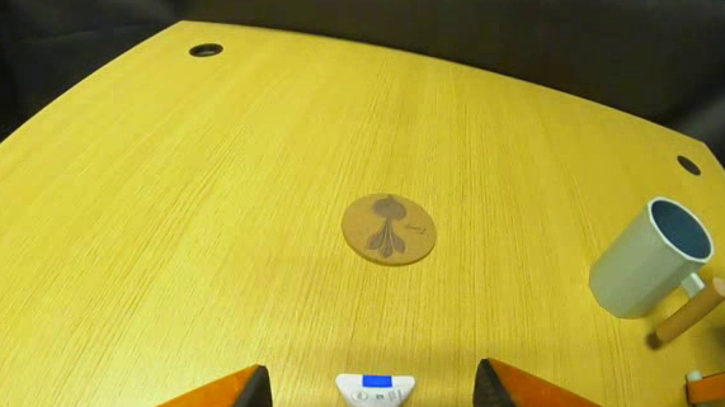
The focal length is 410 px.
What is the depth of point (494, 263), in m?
0.37
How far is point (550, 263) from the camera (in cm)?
37.6
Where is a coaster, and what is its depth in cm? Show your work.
Location: (389, 228)
Endpoints: (342, 229), (434, 229)
Span in the image = 434 − 342 = 92 px
True span ≈ 8.8 cm
Distance = focal length × true span / span in the image = 410 × 8.8 / 92 = 39.2 cm
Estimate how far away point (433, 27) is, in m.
0.64
